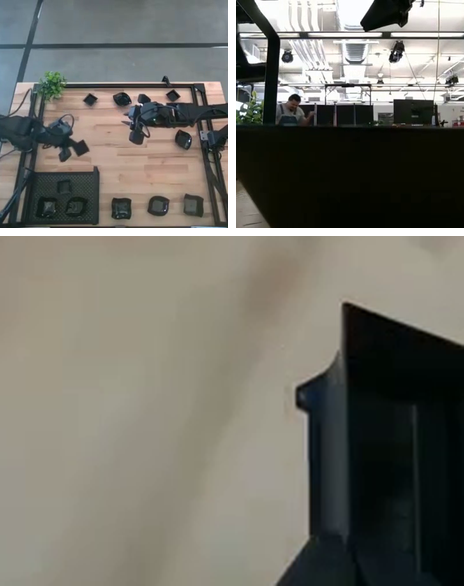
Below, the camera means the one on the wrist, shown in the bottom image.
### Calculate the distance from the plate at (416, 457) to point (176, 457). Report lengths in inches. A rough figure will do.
6 inches

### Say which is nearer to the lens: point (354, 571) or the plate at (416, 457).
point (354, 571)

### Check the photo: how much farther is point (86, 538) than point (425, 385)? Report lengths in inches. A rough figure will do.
5 inches

